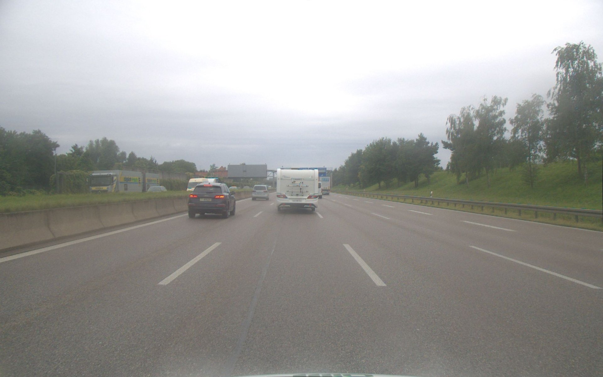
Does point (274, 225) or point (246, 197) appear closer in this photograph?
point (274, 225)

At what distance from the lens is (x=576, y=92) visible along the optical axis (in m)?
44.6

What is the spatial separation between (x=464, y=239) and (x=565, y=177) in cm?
4123

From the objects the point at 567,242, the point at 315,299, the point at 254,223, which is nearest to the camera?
the point at 315,299

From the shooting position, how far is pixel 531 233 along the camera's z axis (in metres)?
18.3

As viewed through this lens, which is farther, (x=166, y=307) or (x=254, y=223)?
(x=254, y=223)

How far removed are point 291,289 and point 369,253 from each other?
15.3ft

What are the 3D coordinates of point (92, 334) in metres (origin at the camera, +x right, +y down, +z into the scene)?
(-2.22, 1.47, 5.26)

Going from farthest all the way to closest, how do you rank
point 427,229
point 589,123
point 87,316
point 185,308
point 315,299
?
point 589,123 > point 427,229 > point 315,299 > point 185,308 > point 87,316

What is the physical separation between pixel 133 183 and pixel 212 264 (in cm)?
5085

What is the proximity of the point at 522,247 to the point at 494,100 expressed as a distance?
54978 mm

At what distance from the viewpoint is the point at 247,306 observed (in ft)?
21.6

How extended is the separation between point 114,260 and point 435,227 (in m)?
13.7

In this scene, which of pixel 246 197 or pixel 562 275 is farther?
pixel 246 197

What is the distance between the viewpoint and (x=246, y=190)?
6897 cm

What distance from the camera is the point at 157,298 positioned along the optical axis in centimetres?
699

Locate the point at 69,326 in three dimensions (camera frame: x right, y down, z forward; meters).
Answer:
(-2.55, 1.45, 5.46)

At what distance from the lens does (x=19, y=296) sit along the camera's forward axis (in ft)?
22.8

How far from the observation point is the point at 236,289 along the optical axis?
763cm

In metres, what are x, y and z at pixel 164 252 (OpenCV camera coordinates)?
(-3.31, 1.48, 11.79)

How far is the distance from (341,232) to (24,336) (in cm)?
1328

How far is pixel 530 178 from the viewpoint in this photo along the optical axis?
53668 millimetres

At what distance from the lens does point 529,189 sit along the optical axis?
176ft
